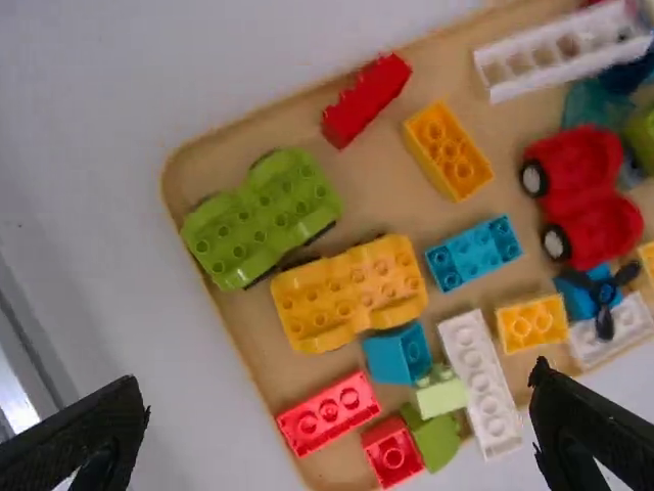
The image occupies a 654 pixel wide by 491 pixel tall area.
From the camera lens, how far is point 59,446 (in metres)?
0.067

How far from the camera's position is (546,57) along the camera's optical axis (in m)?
0.271

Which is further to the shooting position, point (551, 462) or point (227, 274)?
point (227, 274)

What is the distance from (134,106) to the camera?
27.2 centimetres

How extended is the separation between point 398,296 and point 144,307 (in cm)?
17.1

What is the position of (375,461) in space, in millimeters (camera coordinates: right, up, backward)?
(26, -139, -259)

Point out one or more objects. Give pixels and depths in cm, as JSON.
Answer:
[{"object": "orange-yellow brick", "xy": [449, 152], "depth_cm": 27.1}, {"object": "red car", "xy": [582, 195], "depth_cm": 27.2}, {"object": "smaller yellow brick", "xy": [531, 323], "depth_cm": 27.0}]

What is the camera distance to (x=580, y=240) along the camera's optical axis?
0.880ft

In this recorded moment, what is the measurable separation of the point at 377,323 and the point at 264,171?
11.9cm

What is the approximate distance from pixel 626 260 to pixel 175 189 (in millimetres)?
322

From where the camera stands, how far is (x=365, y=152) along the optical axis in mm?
283

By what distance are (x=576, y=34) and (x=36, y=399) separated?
40.8 cm

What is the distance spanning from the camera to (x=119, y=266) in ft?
0.884

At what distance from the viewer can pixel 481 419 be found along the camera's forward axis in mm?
269

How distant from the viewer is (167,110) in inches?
10.79

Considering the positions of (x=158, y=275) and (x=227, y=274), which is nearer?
(x=227, y=274)

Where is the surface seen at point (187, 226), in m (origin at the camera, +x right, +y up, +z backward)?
(-0.092, 0.014, -0.247)

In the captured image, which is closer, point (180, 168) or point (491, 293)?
point (180, 168)
